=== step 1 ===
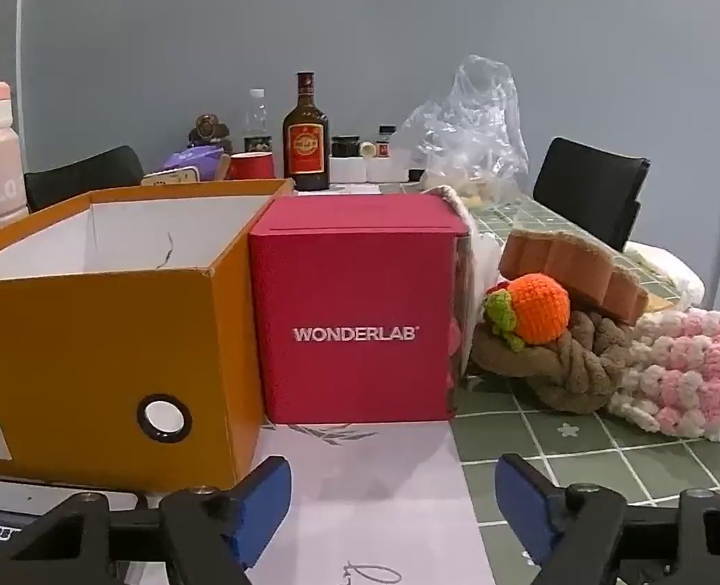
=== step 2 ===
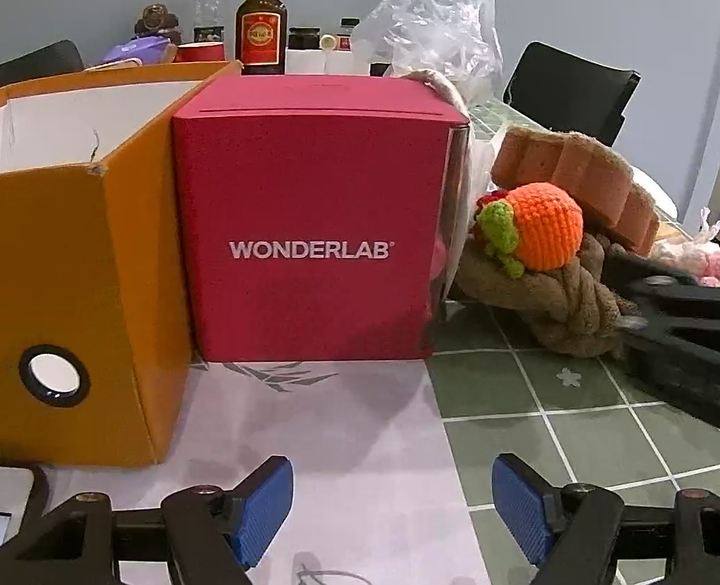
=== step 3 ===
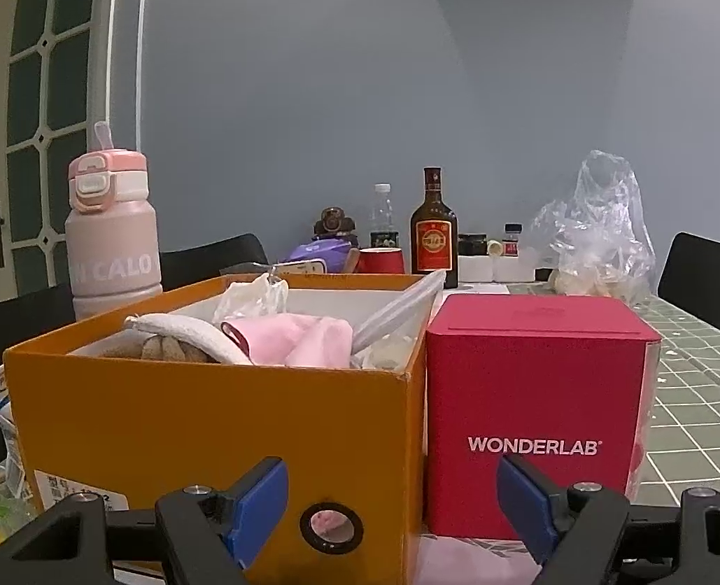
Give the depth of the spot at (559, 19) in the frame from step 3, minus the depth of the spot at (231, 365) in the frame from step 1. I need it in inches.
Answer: 34
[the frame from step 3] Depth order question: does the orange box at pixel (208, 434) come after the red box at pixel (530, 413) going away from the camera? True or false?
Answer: False.
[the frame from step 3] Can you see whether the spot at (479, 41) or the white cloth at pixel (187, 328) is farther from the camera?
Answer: spot at (479, 41)
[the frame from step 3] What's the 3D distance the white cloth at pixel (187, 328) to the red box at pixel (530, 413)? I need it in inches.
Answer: 7
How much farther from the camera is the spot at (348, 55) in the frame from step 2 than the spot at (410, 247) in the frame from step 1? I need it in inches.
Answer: 29
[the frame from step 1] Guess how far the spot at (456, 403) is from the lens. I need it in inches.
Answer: 12
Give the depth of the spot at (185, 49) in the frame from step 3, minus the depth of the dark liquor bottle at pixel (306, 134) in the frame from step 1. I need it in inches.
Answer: 8
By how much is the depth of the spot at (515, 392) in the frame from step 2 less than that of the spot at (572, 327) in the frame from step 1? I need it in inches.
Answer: 3
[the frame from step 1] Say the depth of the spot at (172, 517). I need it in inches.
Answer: 3
